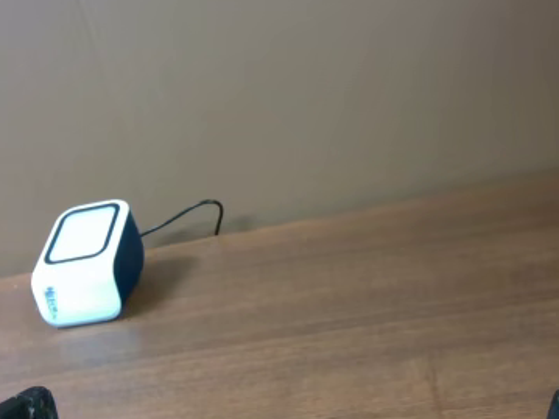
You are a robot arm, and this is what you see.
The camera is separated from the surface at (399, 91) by 0.575 m.
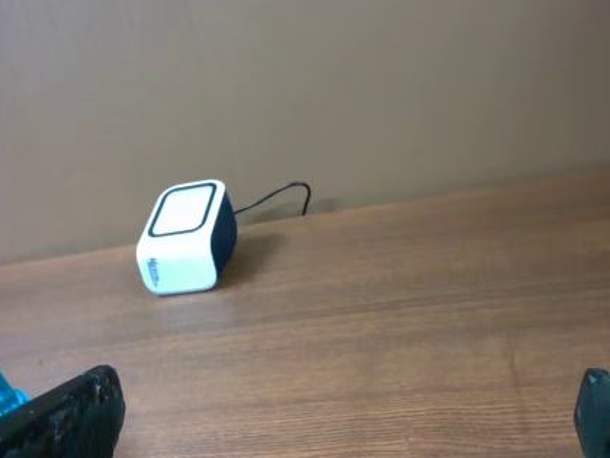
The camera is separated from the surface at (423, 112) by 0.569 m.
